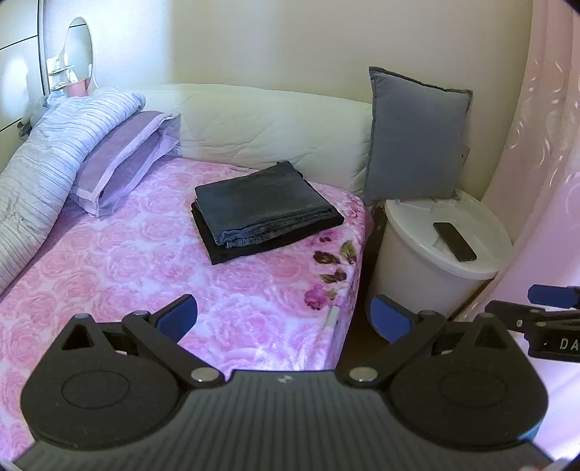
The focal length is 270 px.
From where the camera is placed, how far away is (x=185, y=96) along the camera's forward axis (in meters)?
0.807

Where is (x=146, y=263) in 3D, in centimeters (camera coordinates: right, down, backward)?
(-32.1, 6.2, -55.3)

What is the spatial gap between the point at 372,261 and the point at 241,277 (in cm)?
62.0

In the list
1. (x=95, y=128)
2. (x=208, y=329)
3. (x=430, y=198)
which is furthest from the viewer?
(x=430, y=198)

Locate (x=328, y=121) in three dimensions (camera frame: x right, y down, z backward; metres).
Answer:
(0.129, -0.346, -0.744)

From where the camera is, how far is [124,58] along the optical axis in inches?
33.66

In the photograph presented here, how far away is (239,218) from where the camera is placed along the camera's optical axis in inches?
23.02

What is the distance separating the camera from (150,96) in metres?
0.803

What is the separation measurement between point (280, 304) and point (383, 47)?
82.6 centimetres

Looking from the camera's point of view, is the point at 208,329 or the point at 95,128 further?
the point at 95,128

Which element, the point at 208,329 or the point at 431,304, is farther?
the point at 431,304

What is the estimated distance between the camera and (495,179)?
0.692m

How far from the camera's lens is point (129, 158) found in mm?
698

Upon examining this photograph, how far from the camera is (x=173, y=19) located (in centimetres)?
72.7

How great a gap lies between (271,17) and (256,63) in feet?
0.605

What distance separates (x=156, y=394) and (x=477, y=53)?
1.040m

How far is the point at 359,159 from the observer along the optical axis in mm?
756

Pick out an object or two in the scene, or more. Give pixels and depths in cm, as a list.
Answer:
- phone (454,240): 63.4 cm
- pink rose blanket (144,272): 53.5 cm
- purple pillow (123,163): 67.7 cm
- grey cushion (413,133): 67.1 cm
- white headboard (272,130): 78.9 cm
- folded black garment (232,251): 57.4 cm
